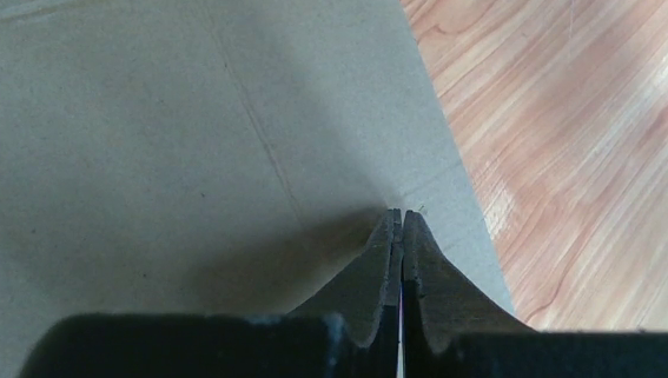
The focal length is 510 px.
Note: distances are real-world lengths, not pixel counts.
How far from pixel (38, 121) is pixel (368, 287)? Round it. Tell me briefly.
That's roughly 8 centimetres.
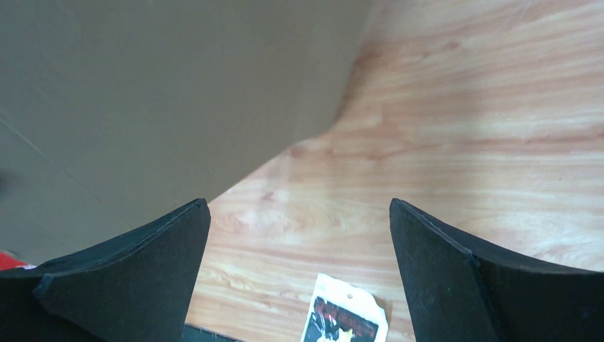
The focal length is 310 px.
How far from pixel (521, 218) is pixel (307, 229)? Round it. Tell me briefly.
That's roughly 23 centimetres.
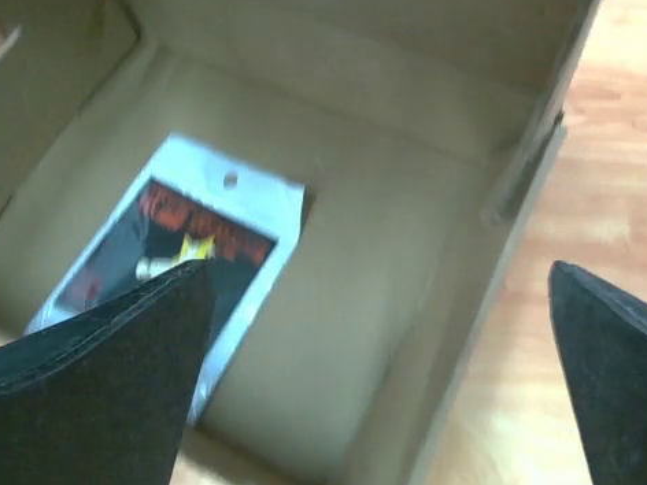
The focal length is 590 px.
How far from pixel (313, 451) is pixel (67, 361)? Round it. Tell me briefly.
That's roughly 19 centimetres.
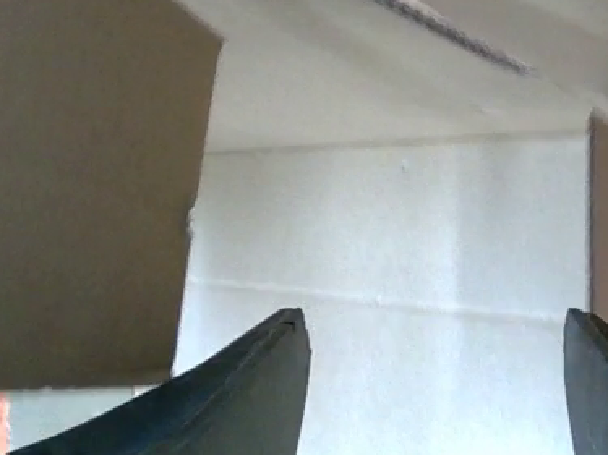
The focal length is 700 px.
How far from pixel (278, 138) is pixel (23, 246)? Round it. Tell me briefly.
That's roughly 17 centimetres.
